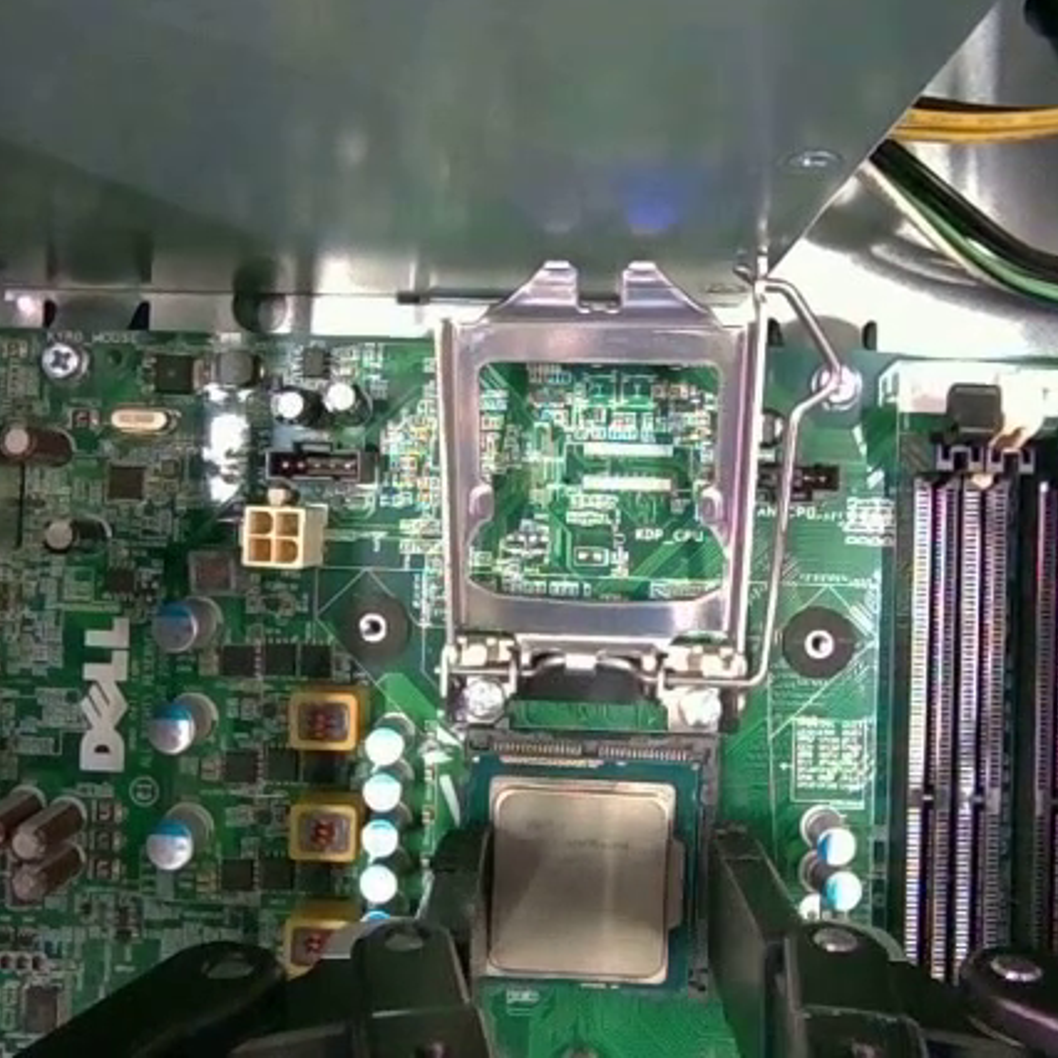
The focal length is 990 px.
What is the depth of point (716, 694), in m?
0.16
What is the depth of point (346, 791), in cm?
16.5
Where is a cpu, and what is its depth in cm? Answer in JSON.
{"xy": [582, 880], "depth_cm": 15.7}
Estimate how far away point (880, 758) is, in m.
0.16
